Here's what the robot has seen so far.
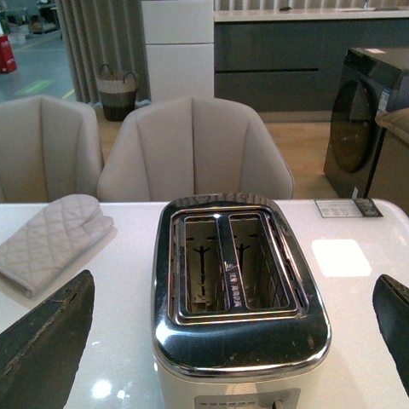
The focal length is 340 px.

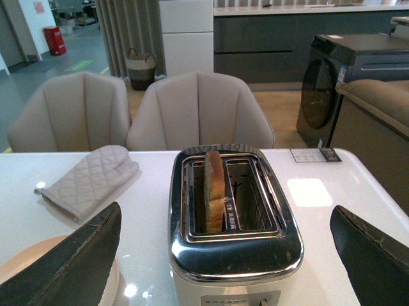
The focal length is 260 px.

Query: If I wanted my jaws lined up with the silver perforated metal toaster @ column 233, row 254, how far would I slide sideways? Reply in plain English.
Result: The side-to-side move that centers the gripper on the silver perforated metal toaster @ column 233, row 254 is 2.3 cm right.
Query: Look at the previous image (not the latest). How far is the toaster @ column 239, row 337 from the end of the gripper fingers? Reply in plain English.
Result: The gap from the gripper tips to the toaster @ column 239, row 337 is around 19.5 cm.
